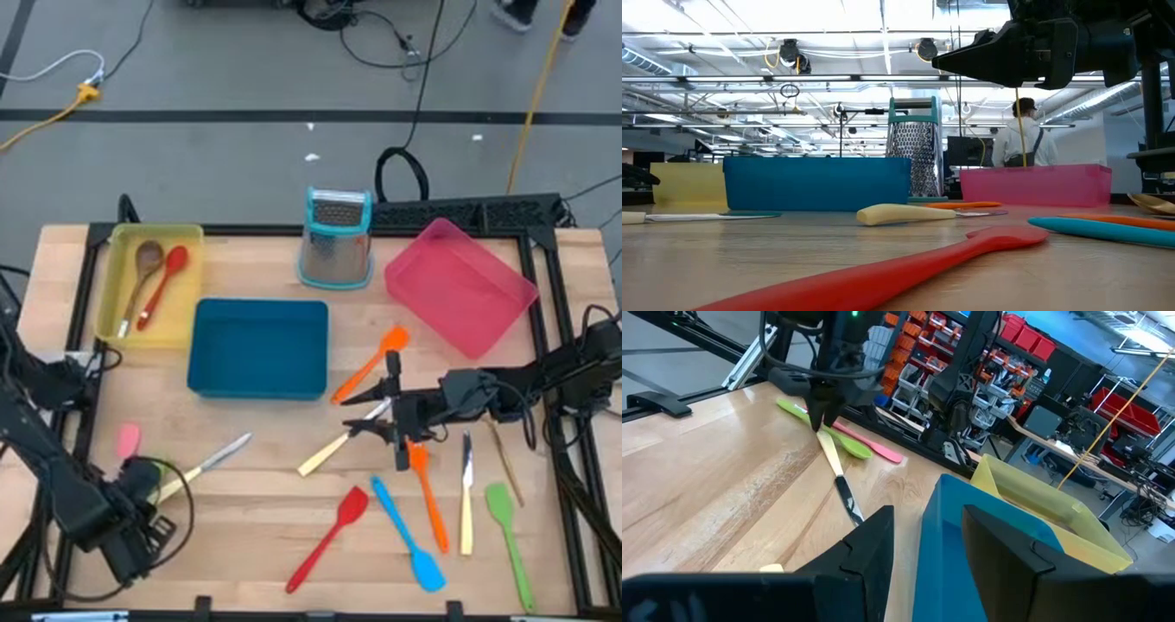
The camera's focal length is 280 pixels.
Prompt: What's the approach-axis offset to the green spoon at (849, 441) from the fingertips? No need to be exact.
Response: 0.36 m.

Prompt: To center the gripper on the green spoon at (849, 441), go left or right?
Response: Left.

